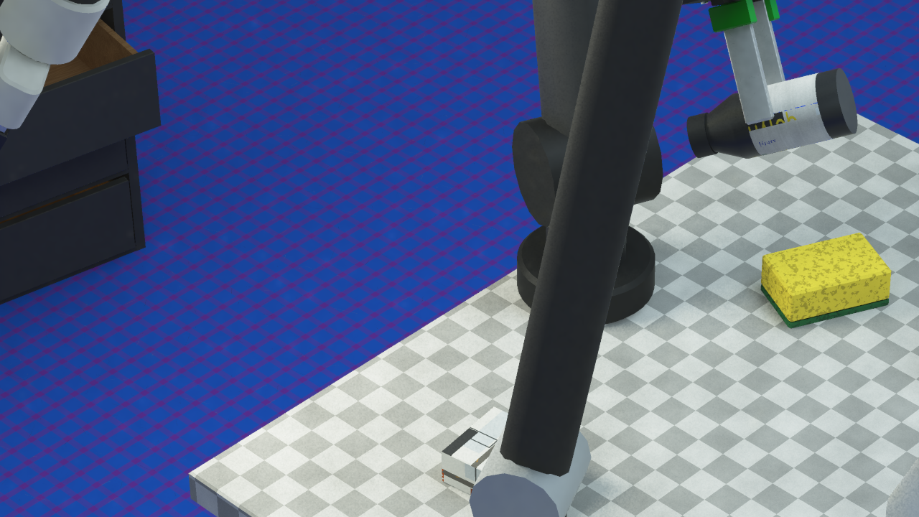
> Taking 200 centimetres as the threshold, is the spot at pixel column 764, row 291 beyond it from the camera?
yes
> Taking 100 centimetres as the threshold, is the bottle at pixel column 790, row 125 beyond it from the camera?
yes
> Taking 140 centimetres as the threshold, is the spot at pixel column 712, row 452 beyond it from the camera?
yes
